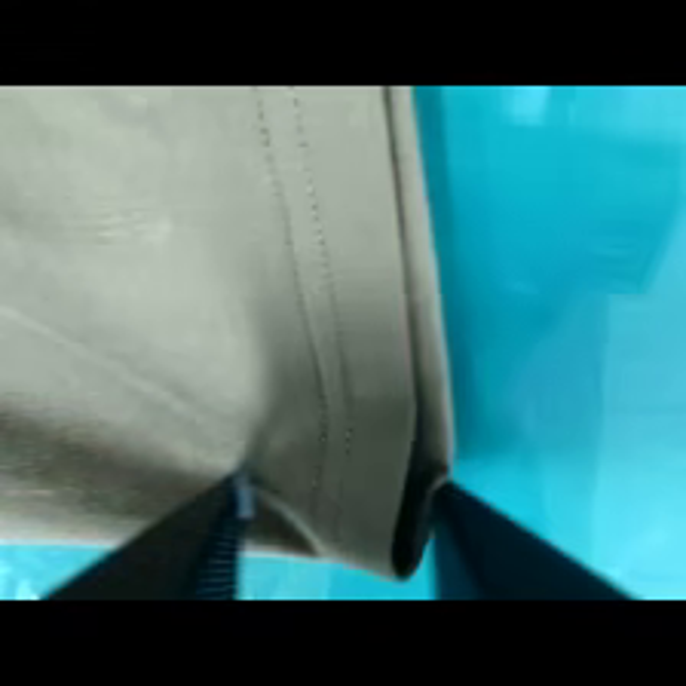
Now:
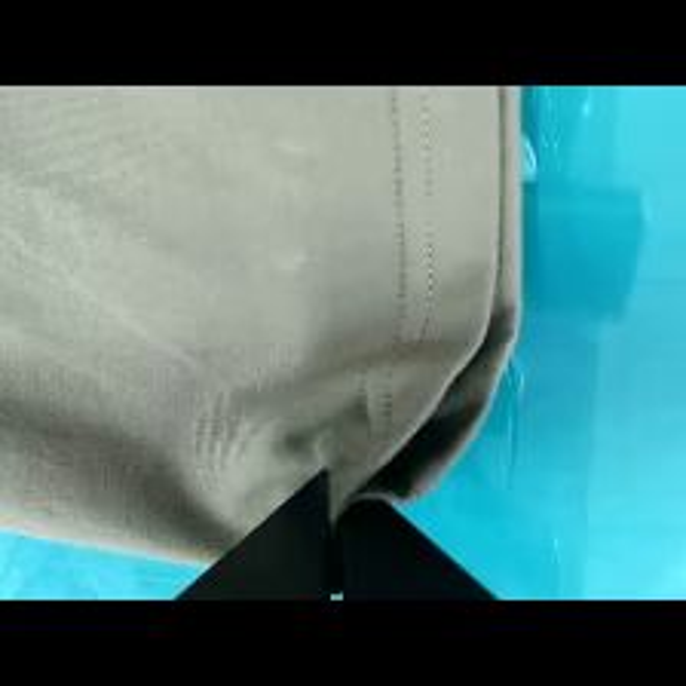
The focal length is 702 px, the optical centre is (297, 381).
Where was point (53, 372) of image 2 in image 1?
out of view
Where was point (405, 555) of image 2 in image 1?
on the gripper
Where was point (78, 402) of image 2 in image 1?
out of view
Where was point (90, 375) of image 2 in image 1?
out of view
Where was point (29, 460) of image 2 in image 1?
out of view
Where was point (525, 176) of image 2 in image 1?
moved
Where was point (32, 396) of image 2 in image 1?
out of view
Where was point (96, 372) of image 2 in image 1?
out of view
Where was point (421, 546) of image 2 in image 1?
on the gripper
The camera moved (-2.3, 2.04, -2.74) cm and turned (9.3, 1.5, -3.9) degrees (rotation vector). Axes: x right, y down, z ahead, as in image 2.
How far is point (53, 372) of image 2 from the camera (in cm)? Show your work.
In image 1: out of view, so can't triangulate
Depth by eye: about 19.1 cm
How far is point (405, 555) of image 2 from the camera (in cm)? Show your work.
In image 1: it moves with the camera, so can't triangulate
Depth by eye: about 12.0 cm
